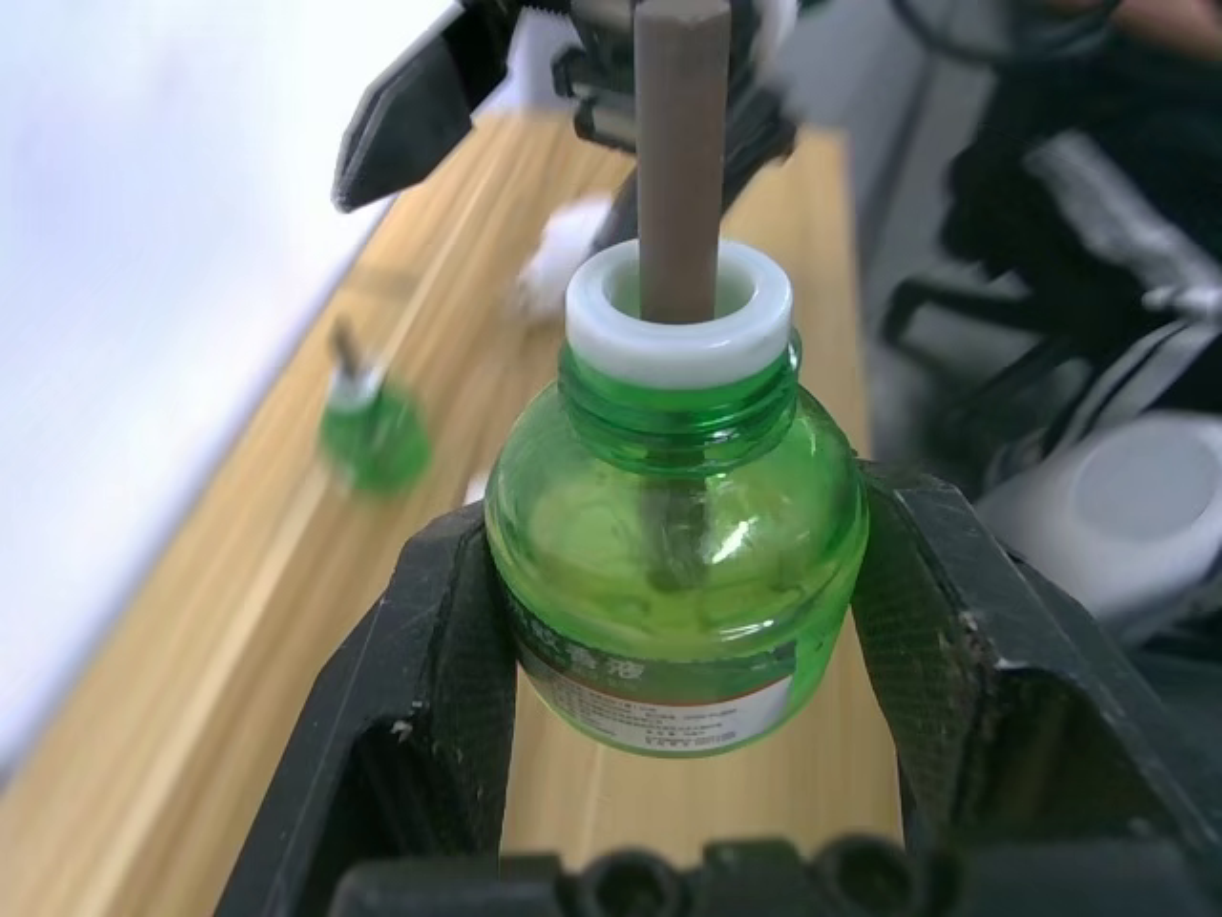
the bottle at (676, 497) breadth - 3.9 cm.
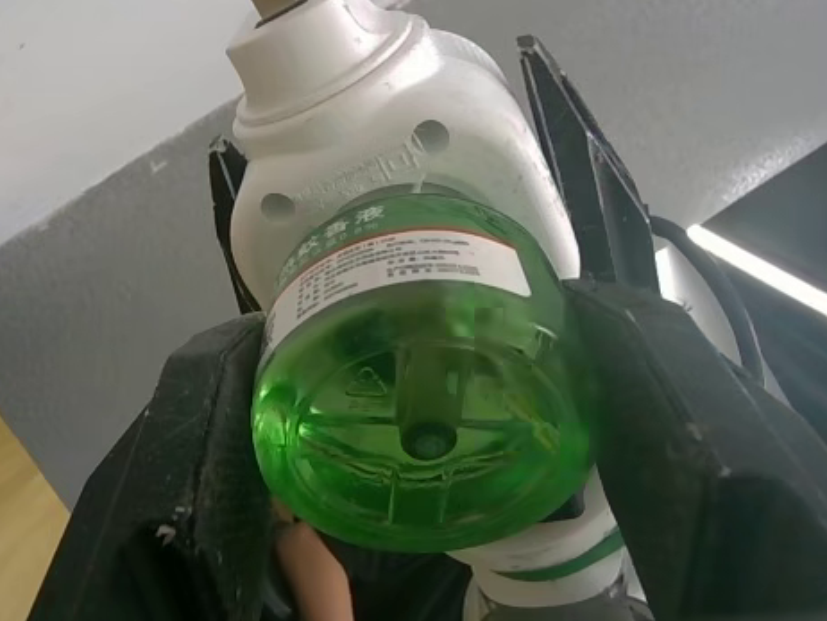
the translucent green liquid bottle breadth - 3.7 cm.
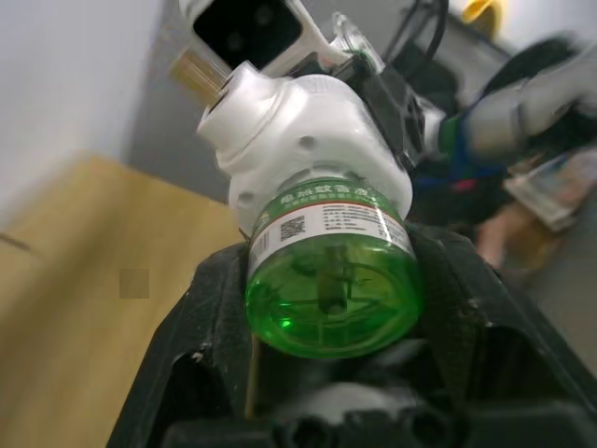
the green bottle breadth - 3.7 cm.
